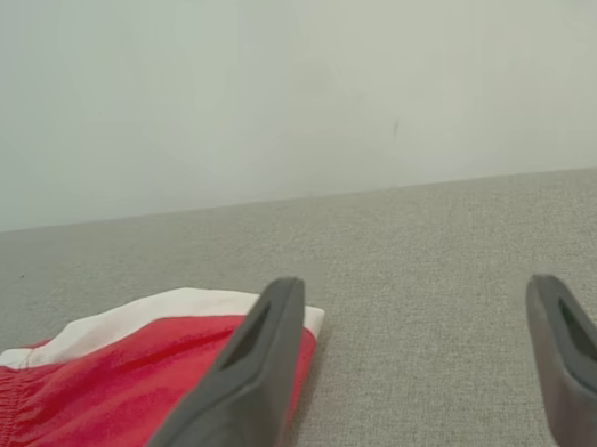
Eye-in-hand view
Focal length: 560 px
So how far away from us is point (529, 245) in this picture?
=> Around 30.1cm.
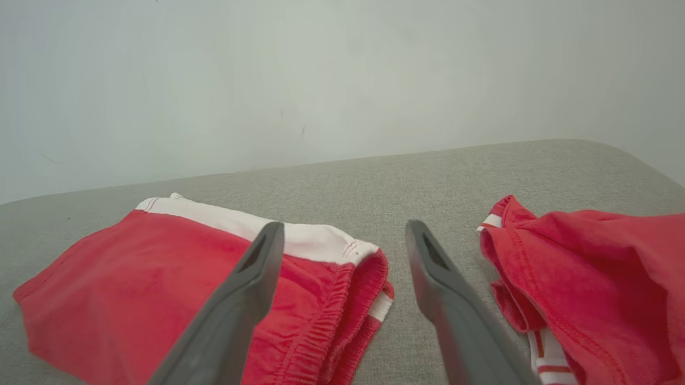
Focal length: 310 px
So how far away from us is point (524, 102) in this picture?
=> Around 46.0cm.
